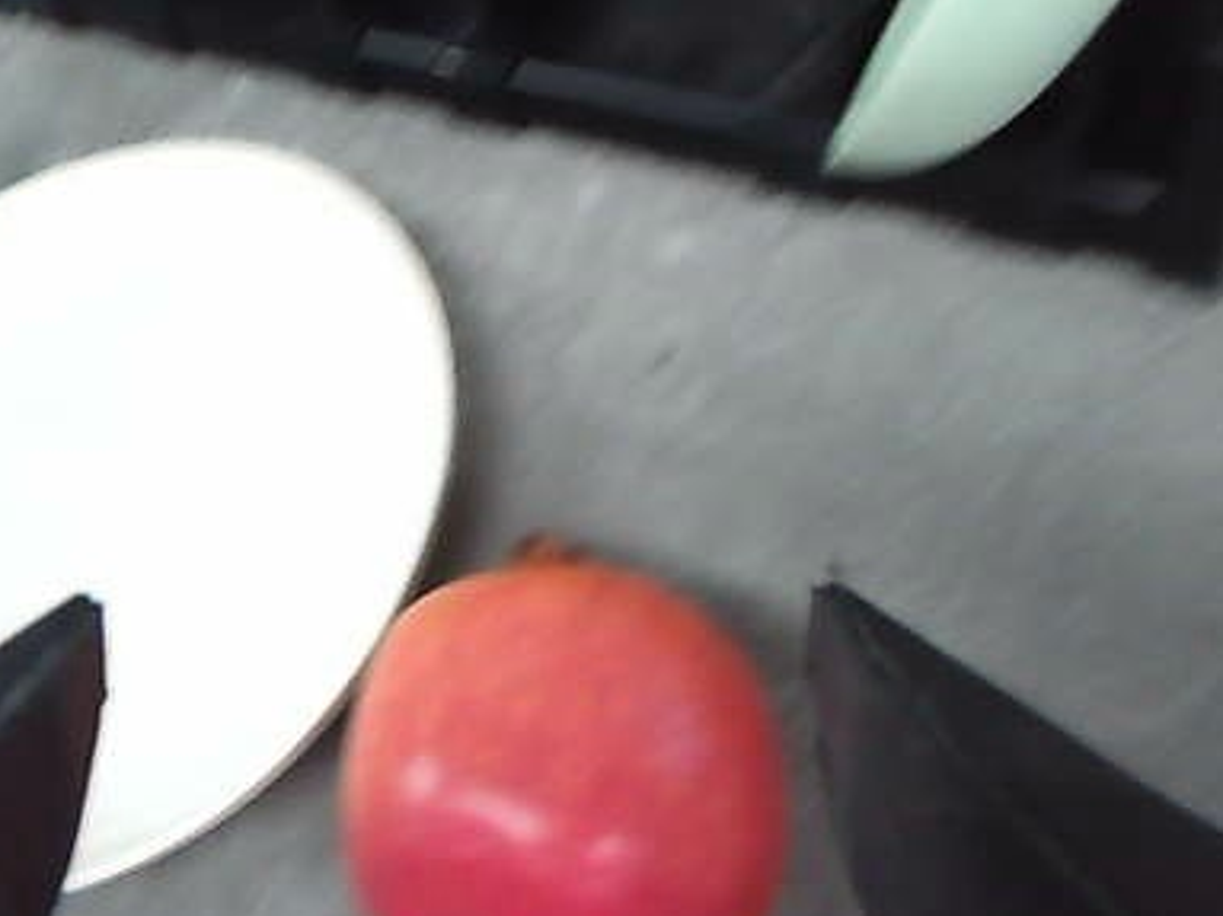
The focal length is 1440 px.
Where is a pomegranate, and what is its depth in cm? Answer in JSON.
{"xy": [563, 777], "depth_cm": 22.5}
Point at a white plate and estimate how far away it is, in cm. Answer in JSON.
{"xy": [151, 384], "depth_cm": 38.7}
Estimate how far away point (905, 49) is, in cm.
23.8
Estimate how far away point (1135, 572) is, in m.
0.284
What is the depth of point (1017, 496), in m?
0.299
